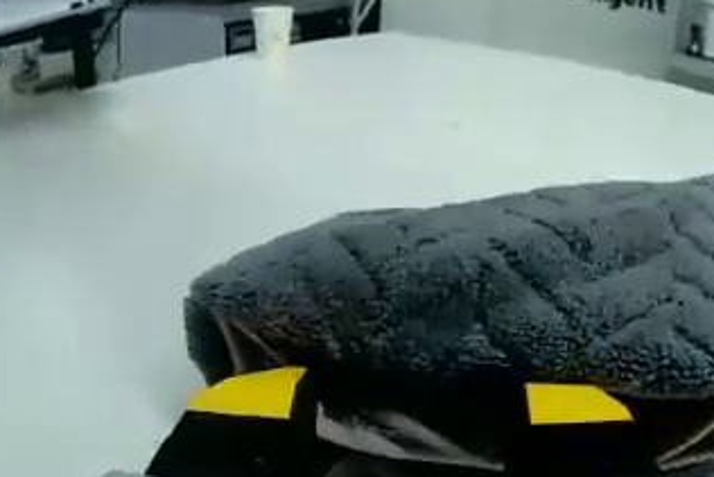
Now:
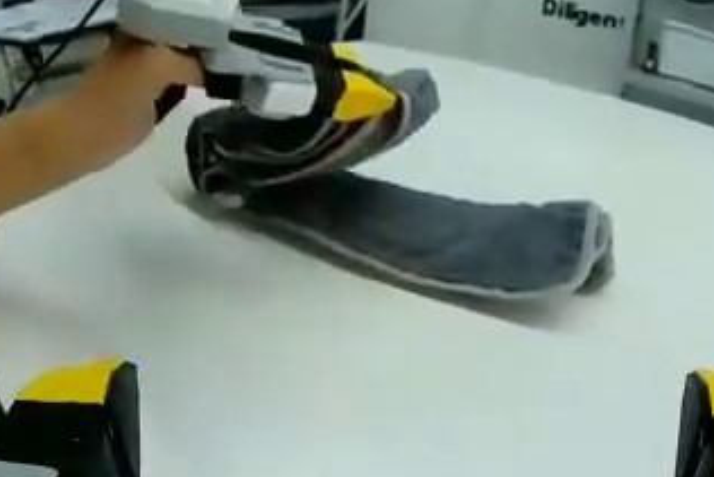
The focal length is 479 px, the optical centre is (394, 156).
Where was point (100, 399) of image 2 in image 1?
on the gripper
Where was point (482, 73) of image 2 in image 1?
[545, 67]
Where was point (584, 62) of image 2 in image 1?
[623, 46]
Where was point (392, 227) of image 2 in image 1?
hidden
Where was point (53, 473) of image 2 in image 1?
on the gripper
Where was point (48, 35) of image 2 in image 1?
out of view
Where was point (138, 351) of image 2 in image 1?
out of view
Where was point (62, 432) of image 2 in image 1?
on the gripper
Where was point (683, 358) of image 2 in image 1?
out of view
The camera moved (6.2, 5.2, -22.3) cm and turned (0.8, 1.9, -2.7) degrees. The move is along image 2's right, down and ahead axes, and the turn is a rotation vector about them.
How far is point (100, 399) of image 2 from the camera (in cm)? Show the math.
Same point in image 1: it moves with the camera, so can't triangulate
Estimated depth ≈ 7.9 cm
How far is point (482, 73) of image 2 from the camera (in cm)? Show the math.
Same point in image 1: (545, 67)
Lens distortion: too large to triangulate
Estimated depth ≈ 112.9 cm
